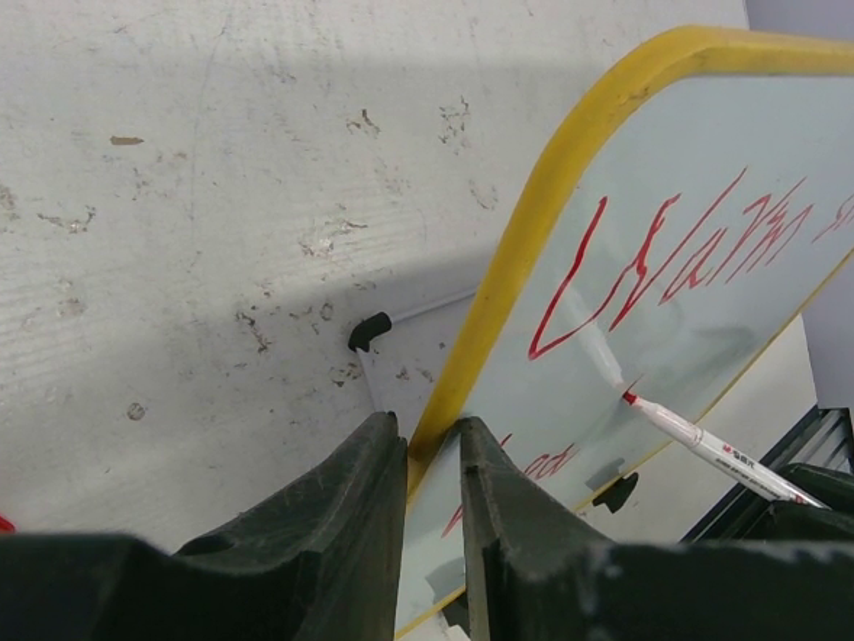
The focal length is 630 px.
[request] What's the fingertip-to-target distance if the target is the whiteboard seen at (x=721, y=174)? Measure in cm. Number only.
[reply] 9.2
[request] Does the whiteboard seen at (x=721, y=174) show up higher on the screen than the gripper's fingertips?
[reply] yes
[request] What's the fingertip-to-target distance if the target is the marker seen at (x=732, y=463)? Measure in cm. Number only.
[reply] 15.2
